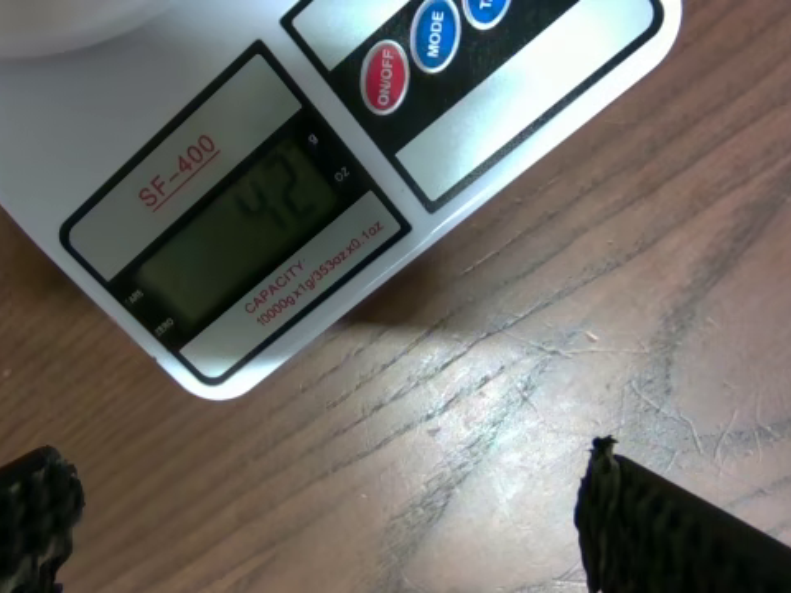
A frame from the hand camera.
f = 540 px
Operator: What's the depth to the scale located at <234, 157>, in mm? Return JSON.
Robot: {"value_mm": 125}
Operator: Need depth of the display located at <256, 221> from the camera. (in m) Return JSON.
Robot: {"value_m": 0.130}
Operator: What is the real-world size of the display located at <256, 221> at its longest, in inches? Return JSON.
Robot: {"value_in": 2.0}
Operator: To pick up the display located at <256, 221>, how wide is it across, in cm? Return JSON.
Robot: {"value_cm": 2.2}
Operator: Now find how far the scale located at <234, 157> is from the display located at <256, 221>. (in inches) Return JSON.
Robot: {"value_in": 0.6}
